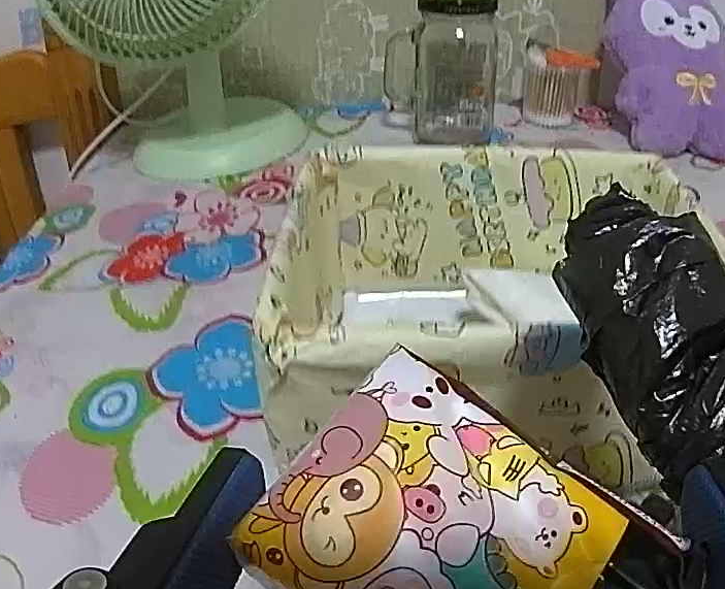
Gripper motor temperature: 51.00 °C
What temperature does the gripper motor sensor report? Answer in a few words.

51.00 °C

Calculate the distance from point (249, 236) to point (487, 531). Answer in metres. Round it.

0.38

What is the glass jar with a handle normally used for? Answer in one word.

Drinking

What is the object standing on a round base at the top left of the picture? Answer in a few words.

An electric fan

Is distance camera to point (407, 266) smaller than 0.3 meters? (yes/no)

No

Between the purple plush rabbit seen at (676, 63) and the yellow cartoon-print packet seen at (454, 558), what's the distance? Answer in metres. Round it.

0.58

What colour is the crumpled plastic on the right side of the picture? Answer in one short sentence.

The crumpled plastic is black.

